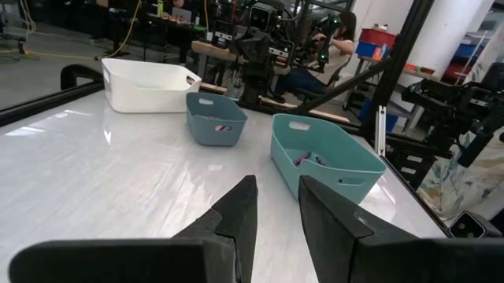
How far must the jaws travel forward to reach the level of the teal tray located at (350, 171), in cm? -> ~21.9 centimeters
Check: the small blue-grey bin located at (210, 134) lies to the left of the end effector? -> yes
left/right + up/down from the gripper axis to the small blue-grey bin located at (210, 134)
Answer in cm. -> left: 9.6 centimeters, down: 9.7 centimeters
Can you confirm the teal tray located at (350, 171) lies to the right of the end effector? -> yes
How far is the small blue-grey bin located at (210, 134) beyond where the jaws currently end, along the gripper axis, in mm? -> ~374 millimeters
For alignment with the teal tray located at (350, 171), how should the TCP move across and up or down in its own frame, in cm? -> right: 12.1 centimeters, down: 10.0 centimeters
